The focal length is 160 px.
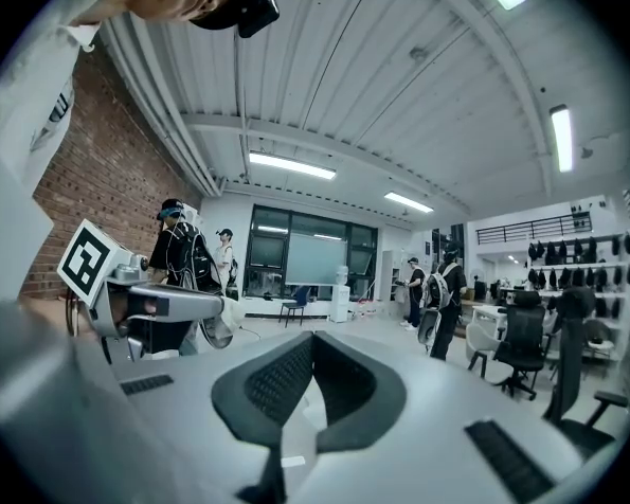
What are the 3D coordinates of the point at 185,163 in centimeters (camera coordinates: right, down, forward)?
(-196.9, -136.4, 186.6)

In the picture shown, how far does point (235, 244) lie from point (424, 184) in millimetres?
3930

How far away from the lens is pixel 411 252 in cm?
430.4

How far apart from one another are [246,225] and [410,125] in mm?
3458

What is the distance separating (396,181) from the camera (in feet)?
8.756

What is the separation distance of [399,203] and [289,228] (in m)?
2.795

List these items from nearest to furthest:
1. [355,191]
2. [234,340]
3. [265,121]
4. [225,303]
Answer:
1. [225,303]
2. [265,121]
3. [234,340]
4. [355,191]

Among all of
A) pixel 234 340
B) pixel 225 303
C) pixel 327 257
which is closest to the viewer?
pixel 225 303

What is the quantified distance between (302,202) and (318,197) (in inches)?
16.70

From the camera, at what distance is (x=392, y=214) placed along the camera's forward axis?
14.079 ft

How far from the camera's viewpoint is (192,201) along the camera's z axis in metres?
2.614

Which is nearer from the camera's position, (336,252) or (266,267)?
(266,267)

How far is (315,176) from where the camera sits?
9.484 feet

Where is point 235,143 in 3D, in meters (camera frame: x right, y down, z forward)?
(-1.200, -1.656, 2.014)

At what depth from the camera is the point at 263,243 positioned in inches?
148.74

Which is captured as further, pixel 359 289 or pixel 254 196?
pixel 359 289

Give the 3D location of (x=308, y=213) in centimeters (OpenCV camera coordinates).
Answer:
(-16.2, -99.9, 405.0)

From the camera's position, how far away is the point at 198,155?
1.697 m

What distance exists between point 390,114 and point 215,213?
11.913 feet

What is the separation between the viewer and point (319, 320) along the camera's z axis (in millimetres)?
3489

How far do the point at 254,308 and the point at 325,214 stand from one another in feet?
9.439

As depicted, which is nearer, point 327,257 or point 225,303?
point 225,303

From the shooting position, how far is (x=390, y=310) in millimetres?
3842
